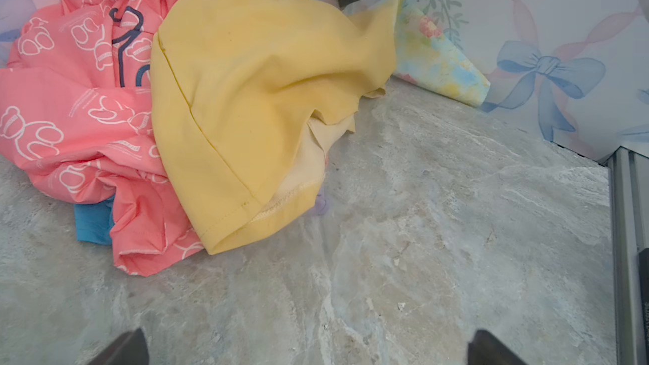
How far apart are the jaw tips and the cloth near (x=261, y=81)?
The cloth near (x=261, y=81) is 0.280 m away.
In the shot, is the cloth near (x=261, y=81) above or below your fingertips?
In the shot, the cloth near (x=261, y=81) is above the fingertips.
